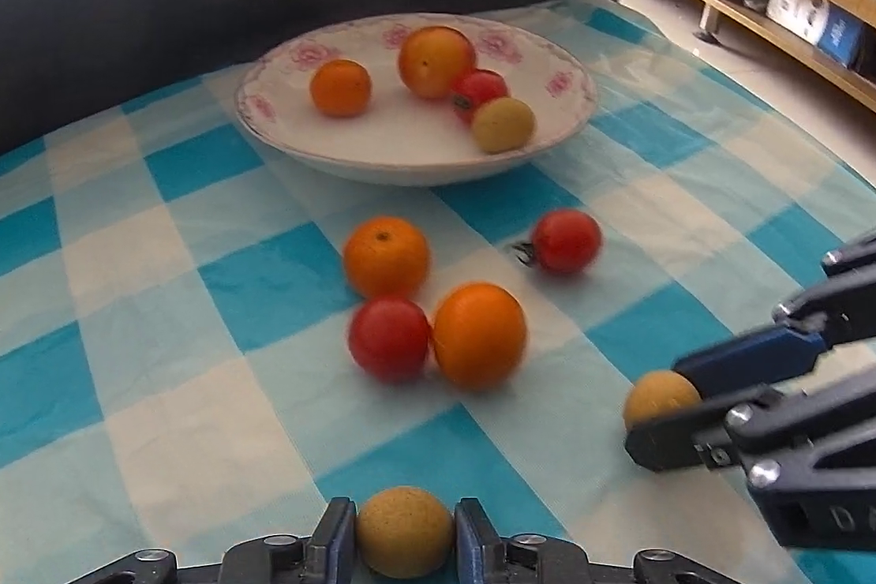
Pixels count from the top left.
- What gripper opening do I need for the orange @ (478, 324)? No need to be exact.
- 0.03 metres
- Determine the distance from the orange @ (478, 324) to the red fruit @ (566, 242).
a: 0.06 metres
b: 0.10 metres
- a
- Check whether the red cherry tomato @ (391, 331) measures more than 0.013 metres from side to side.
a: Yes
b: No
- a
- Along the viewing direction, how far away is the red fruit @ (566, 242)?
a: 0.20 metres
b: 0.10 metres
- a
